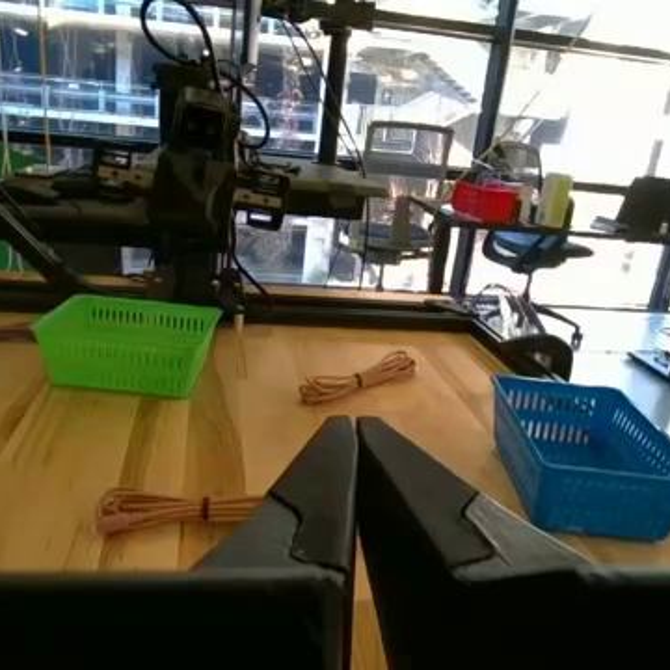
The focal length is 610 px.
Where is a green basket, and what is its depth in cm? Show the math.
Location: (120, 345)
Edges: (37, 335), (205, 353)
Apparent size = sqrt((205 - 37)^2 + (353 - 335)^2) = 169 px
Physical size: about 14.8 cm
Distance from the camera = focal length * physical size / apparent size = 610 * 14.8 / 169 = 53.4 cm
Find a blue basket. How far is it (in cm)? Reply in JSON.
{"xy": [609, 481], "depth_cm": 38.2}
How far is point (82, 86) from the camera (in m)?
3.066
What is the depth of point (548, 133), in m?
3.600
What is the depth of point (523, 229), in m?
2.355
